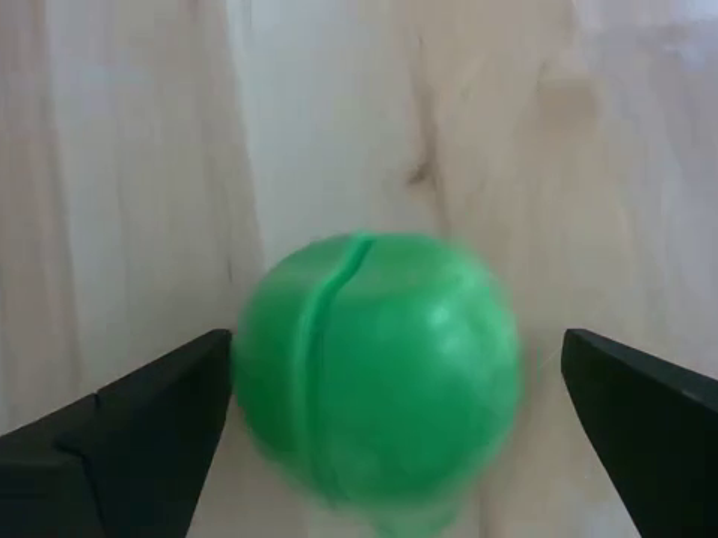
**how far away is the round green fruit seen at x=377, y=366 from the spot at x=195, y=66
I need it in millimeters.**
About 95 mm

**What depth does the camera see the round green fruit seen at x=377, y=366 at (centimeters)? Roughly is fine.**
About 8 cm

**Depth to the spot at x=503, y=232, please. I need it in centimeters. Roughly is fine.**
About 12 cm

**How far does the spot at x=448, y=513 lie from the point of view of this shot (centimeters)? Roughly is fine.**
About 11 cm

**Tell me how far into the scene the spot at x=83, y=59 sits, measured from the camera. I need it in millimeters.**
About 125 mm

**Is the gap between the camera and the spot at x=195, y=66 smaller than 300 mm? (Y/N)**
Y

